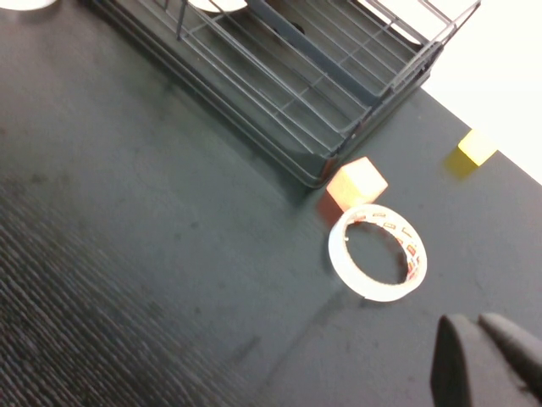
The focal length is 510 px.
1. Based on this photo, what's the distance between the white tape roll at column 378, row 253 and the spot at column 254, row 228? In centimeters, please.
approx 13.0 cm
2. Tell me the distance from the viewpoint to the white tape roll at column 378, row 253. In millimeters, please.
The white tape roll at column 378, row 253 sits about 507 mm away.
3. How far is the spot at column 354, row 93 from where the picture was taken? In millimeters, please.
I'd estimate 427 mm.
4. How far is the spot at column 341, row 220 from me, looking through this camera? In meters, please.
I'd estimate 0.488 m.
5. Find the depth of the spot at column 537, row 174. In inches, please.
It's 26.2 in away.
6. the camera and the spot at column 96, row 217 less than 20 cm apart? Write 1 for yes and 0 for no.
0
